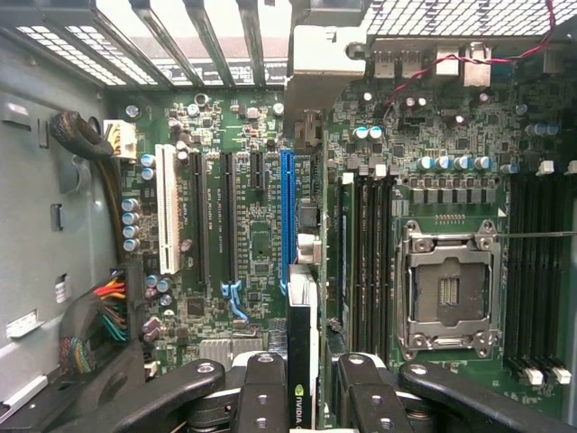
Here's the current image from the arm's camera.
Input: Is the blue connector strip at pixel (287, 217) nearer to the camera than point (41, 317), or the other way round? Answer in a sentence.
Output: Out of point (41, 317) and the blue connector strip at pixel (287, 217), closest to the camera is point (41, 317).
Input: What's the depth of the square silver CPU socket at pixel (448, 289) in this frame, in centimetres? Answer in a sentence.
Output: Looking through the camera, the square silver CPU socket at pixel (448, 289) is about 25cm away.
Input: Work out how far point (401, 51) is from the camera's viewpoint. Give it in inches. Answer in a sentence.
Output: Seen from the camera, point (401, 51) lies at a depth of 9in.
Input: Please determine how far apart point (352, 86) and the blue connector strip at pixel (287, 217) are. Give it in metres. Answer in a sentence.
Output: The distance separating point (352, 86) and the blue connector strip at pixel (287, 217) is roughly 0.10m.
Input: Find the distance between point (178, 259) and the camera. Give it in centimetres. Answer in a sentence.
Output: Point (178, 259) appears at a camera distance of 24cm.
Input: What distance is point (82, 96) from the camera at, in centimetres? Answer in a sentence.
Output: Seen from the camera, point (82, 96) lies at a depth of 21cm.
